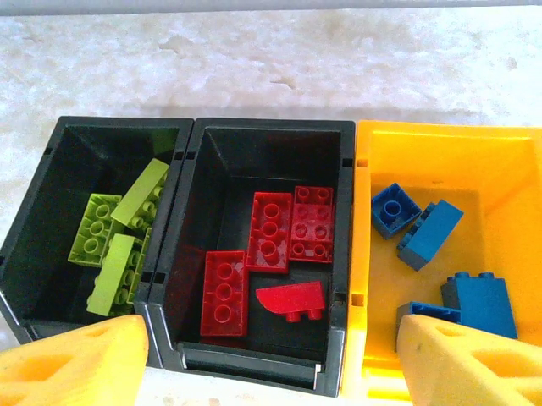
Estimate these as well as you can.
Query: aim check on the black bin at (238, 158), tolerance 19 mm
Format: JSON
Result: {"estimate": false}
Query: whats the distance to the yellow-orange bin at (484, 169) from the gripper fingers
I need it in mm. Format: JSON
Result: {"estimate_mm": 234}
Query: Along the line the hand is pointing, how far ahead of the fingertips does the blue brick at (480, 298) lie, in mm? Format: JSON
Result: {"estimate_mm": 102}
Query: fingertips to the blue lego at (439, 219) under 300 mm? Format: JSON
Result: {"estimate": true}
Query: Left/right offset of the blue brick at (480, 298) with respect to the end effector, in mm? Format: JSON Positive means right.
Result: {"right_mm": 139}
Query: How much does the wrist need to advance for the fingertips to be even with the black bin at (238, 158), in mm? Format: JSON
Result: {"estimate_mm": 206}
